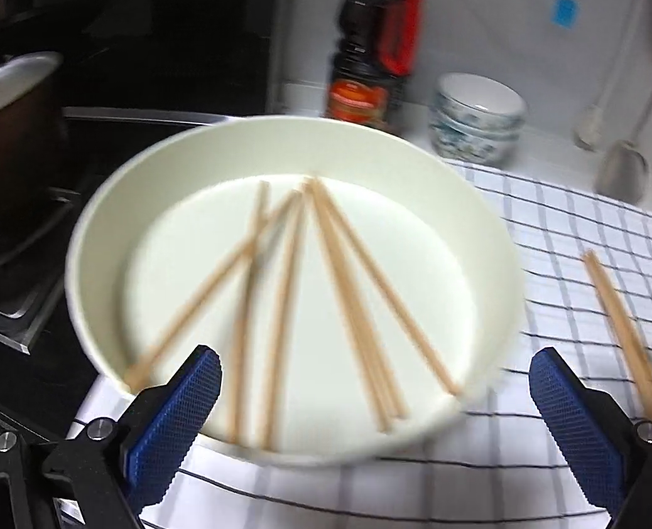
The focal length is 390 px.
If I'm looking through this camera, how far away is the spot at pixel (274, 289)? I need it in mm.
about 266 mm

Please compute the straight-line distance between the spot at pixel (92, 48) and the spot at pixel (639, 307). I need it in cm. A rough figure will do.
about 78 cm

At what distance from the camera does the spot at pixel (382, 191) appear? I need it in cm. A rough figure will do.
about 35 cm

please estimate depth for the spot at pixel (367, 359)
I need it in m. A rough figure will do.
about 0.23 m

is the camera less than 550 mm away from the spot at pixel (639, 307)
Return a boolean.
true

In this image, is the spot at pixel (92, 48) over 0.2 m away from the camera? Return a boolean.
true

